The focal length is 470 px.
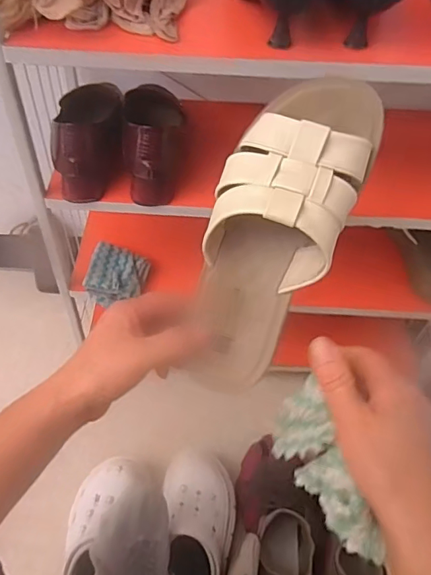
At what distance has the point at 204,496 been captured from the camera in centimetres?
74.4

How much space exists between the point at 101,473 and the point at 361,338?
1.478 ft

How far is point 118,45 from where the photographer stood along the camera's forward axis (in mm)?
424

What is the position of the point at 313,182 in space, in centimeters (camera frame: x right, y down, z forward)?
(6.4, -7.0, 31.6)

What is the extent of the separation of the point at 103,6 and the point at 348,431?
42.1cm

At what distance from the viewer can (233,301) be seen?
36.0 cm

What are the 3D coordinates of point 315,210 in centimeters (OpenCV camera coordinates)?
(6.4, -5.1, 31.2)

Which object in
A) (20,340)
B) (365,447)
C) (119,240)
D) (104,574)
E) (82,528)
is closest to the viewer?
(365,447)

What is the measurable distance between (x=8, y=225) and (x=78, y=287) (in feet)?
1.173

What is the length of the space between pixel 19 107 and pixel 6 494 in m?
0.359

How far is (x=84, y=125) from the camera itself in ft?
1.640

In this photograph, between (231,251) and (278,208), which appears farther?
(231,251)

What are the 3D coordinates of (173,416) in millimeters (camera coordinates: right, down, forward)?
(-78, 230, 877)

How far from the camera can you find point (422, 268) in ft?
2.490

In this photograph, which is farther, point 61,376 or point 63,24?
point 63,24

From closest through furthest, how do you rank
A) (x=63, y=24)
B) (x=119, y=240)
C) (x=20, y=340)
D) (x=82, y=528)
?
(x=63, y=24) → (x=82, y=528) → (x=119, y=240) → (x=20, y=340)

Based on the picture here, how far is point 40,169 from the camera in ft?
1.815

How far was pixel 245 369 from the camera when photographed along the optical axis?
0.355 metres

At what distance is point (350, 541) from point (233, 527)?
482 millimetres

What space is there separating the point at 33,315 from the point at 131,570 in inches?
20.26

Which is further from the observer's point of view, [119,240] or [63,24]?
[119,240]

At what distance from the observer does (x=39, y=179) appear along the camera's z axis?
53.9 cm

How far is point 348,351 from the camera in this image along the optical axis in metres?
0.367
